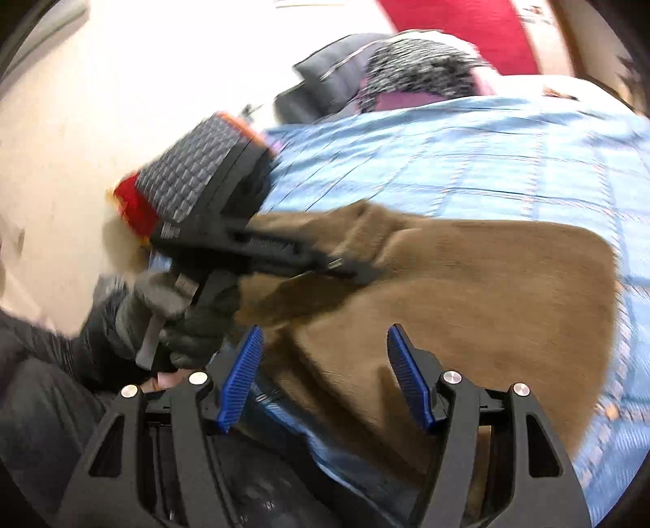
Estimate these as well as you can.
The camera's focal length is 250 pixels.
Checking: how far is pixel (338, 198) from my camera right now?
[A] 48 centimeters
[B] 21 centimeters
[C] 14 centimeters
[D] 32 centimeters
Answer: [A] 48 centimeters
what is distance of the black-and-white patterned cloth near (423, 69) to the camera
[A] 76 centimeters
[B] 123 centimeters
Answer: [A] 76 centimeters
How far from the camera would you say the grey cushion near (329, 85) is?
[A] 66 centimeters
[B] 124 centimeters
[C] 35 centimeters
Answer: [B] 124 centimeters
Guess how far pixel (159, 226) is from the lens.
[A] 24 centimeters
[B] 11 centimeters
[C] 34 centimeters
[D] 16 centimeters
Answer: [D] 16 centimeters
